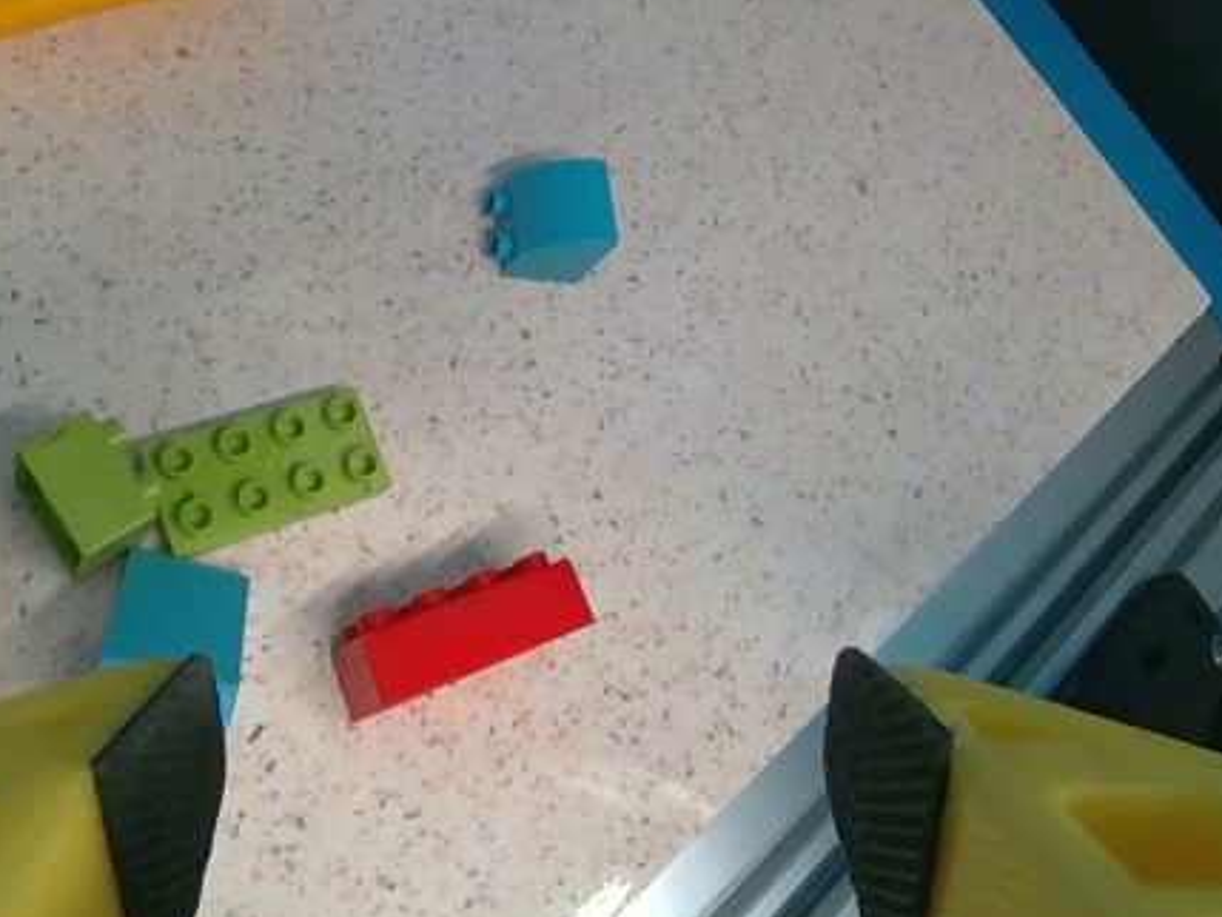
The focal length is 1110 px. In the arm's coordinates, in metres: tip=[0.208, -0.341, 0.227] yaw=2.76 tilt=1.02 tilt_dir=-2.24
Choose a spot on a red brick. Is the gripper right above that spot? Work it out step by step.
Red brick: pixel (462, 633)
Spot straight below the gripper: (155, 829)
Error right in the picture ≈ 0.065 m
Error up in the picture ≈ 0.048 m
Picture right, in the arm's axes = (cos(yaw), sin(yaw)) = (cos(2.76), sin(2.76)) = (-0.928, 0.372)
Picture up, in the arm's axes = (-sin(yaw), cos(yaw)) = (-0.372, -0.928)
Move = error right × picture right + error up × picture up = 0.065 × (-0.928, 0.372) + 0.048 × (-0.372, -0.928) = (-0.078, -0.020) m
Target = tip + move = (0.208, -0.341) + (-0.078, -0.020) = (0.130, -0.361) m
Length of the move = √((-0.078)² + (-0.020)²) = 0.081 m
Lined up (within 0.02 m)? 0.081 ≥ 0.02, so no
